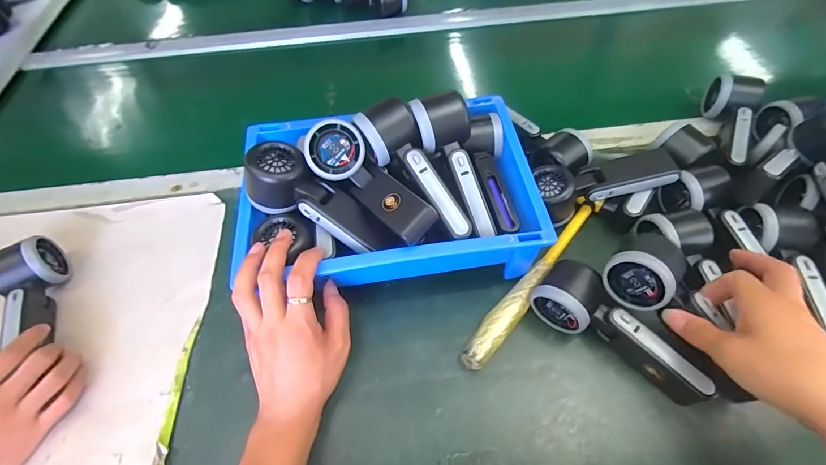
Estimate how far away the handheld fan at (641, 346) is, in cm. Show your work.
Edges: (547, 275), (704, 400)
Actual size parallel to the image plane ≈ 19.2 cm
Apparent size = sqrt((704 - 547)^2 + (400 - 275)^2) = 201 px
Focal length ≈ 400 px
Depth = focal length * actual size / apparent size = 400 * 19.2 / 201 = 38.2 cm
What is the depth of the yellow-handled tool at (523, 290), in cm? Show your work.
Edges: (596, 201), (465, 366)
Actual size parallel to the image plane ≈ 23.2 cm
Apparent size = sqrt((596 - 465)^2 + (366 - 201)^2) = 211 px
Depth = focal length * actual size / apparent size = 400 * 23.2 / 211 = 44.0 cm
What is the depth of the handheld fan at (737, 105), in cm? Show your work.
Edges: (754, 77), (731, 163)
Actual size parallel to the image plane ≈ 11.4 cm
Apparent size = sqrt((754 - 731)^2 + (163 - 77)^2) = 89 px
Depth = focal length * actual size / apparent size = 400 * 11.4 / 89 = 51.2 cm
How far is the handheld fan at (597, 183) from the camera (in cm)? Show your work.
Edges: (543, 198), (667, 151)
Actual size parallel to the image plane ≈ 15.3 cm
Apparent size = sqrt((667 - 543)^2 + (198 - 151)^2) = 133 px
Depth = focal length * actual size / apparent size = 400 * 15.3 / 133 = 46.0 cm
